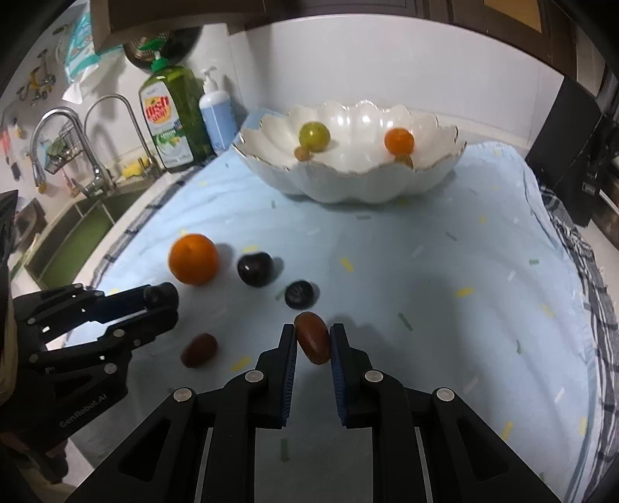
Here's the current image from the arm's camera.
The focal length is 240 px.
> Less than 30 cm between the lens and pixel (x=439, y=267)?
Yes.
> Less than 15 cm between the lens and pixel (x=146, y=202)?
No.
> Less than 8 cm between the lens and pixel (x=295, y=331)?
No.
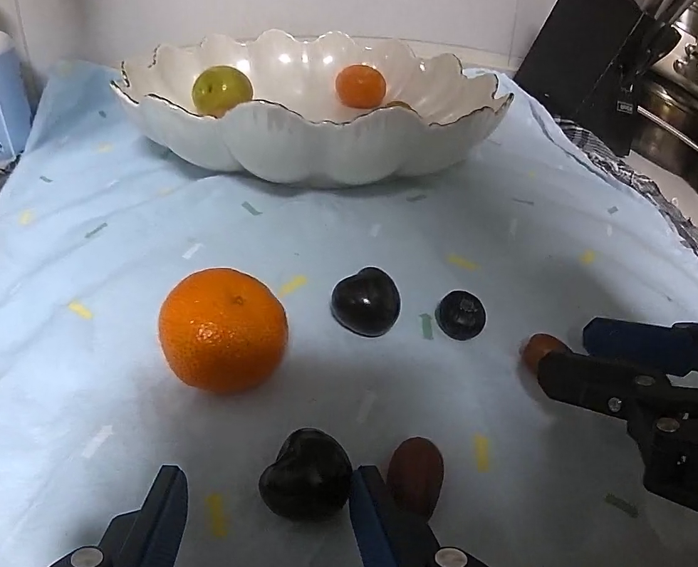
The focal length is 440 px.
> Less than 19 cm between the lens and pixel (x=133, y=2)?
No.
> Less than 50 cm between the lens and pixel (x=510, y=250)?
Yes.
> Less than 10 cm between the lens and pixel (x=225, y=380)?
No.
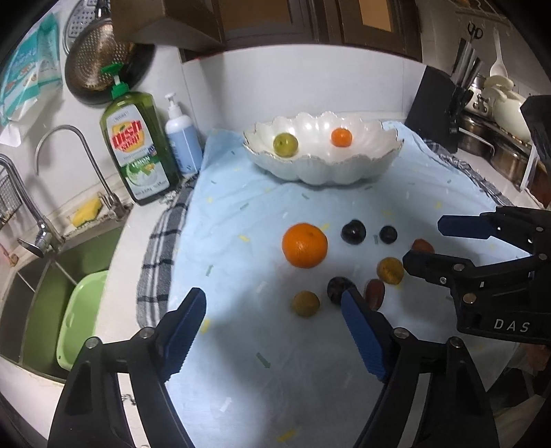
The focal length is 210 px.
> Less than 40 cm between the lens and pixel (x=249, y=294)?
Yes.
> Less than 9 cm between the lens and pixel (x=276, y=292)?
No.
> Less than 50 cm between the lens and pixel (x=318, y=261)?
Yes.
